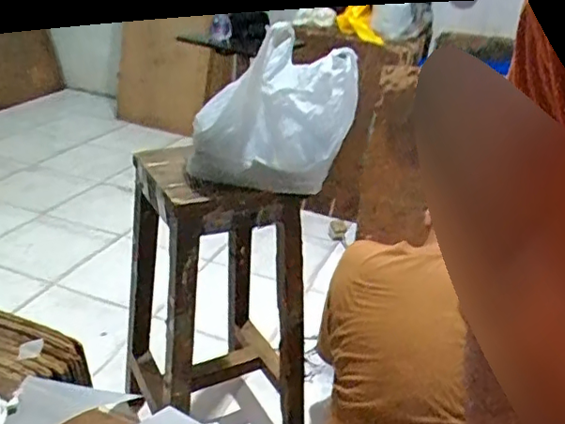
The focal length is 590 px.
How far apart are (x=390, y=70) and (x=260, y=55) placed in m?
1.427

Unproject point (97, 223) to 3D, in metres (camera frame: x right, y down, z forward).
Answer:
(-0.798, 0.050, 2.527)

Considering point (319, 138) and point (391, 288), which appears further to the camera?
point (391, 288)

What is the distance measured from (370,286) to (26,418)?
0.860 m

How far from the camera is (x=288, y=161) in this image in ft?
3.594

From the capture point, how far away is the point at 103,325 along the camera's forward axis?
188.8 cm

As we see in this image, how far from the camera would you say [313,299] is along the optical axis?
2316 millimetres

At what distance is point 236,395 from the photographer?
1.695 metres

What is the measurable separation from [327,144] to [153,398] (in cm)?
82.4

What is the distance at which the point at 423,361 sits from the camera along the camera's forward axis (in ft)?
3.890

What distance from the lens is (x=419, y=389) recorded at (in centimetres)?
117.1

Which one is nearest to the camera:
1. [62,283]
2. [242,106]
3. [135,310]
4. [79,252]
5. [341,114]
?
[242,106]

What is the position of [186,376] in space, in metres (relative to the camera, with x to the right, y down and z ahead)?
(-0.209, 0.358, 1.276)

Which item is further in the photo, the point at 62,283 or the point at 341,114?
the point at 62,283

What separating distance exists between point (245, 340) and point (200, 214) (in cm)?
55.1

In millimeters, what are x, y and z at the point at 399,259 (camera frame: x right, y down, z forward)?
(257, 104, 1289)

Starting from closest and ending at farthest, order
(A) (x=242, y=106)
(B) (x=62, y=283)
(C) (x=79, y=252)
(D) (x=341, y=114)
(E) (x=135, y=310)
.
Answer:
1. (A) (x=242, y=106)
2. (D) (x=341, y=114)
3. (E) (x=135, y=310)
4. (B) (x=62, y=283)
5. (C) (x=79, y=252)

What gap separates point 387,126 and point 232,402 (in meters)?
1.101

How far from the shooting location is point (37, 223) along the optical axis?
241.1cm

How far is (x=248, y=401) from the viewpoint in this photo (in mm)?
1726

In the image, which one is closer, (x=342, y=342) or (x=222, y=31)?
(x=342, y=342)

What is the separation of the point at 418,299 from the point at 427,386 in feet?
0.578

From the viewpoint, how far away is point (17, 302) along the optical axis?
203.5 centimetres
